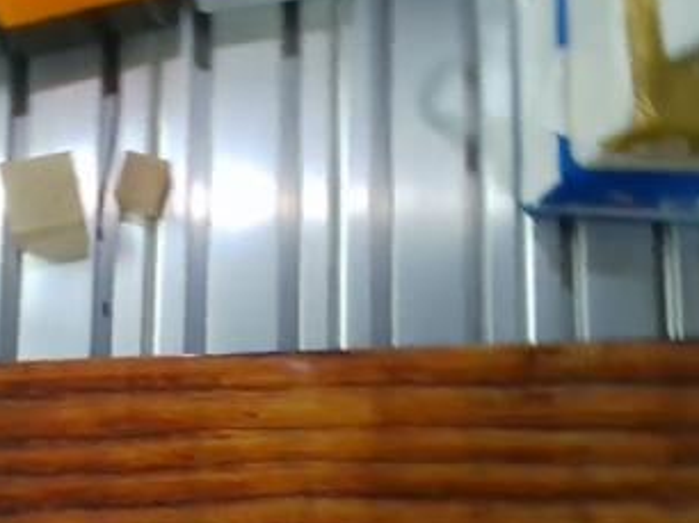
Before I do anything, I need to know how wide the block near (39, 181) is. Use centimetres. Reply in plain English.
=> The span of the block near (39, 181) from edge to edge is 3.0 centimetres.
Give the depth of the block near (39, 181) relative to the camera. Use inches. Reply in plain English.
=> The block near (39, 181) is at a depth of 16.4 inches.
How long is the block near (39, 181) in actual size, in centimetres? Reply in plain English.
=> At full length, the block near (39, 181) measures close to 4.2 centimetres.
